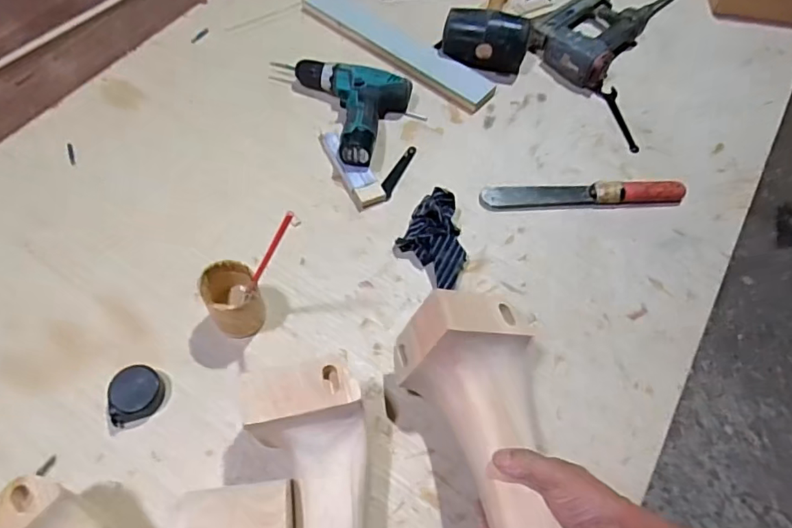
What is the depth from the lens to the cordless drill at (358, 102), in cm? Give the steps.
Edge pixels: (273, 64), (408, 114)
Physical size parallel to the image plane ≈ 21.7 cm
Apparent size = sqrt((408 - 273)^2 + (114 - 64)^2) = 144 px
Focal length ≈ 520 px
Depth = focal length * physical size / apparent size = 520 * 21.7 / 144 = 78.4 cm
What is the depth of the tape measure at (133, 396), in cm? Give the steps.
Edge pixels: (137, 364), (137, 421)
Physical size parallel to the image plane ≈ 6.5 cm
Apparent size = 421 - 364 = 57 px
Depth = focal length * physical size / apparent size = 520 * 6.5 / 57 = 59.3 cm
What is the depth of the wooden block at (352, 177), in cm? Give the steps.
Edge pixels: (329, 131), (375, 204)
Physical size parallel to the image plane ≈ 12.9 cm
Apparent size = sqrt((375 - 329)^2 + (204 - 131)^2) = 86 px
Depth = focal length * physical size / apparent size = 520 * 12.9 / 86 = 78.0 cm
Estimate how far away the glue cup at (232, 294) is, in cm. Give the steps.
Edge pixels: (217, 261), (247, 337)
Physical size parallel to the image plane ≈ 9.7 cm
Apparent size = sqrt((247 - 217)^2 + (337 - 261)^2) = 82 px
Depth = focal length * physical size / apparent size = 520 * 9.7 / 82 = 61.5 cm
